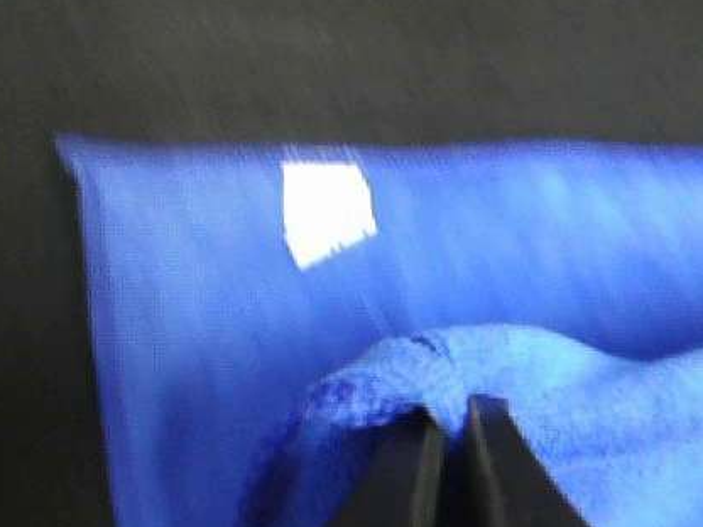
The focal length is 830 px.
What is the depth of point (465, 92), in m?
0.30
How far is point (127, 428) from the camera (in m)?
0.20
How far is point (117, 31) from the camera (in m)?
0.24
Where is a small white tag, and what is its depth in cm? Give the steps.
Position in the image: (326, 210)
Endpoints: (328, 161), (331, 256)
Apparent span = √((331 − 328)² + (256 − 161)²) = 95 px
True span ≈ 3.0 cm
Depth = focal length × true span ÷ apparent span = 830 × 3.0 ÷ 95 = 26.2 cm
